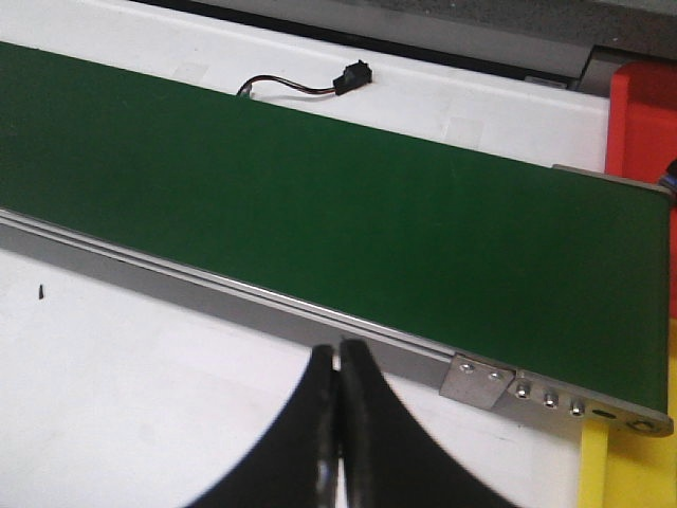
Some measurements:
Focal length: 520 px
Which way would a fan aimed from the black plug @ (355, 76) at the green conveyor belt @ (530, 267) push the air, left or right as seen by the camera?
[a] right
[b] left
a
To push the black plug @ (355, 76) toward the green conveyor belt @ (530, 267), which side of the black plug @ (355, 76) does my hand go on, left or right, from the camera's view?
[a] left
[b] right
a
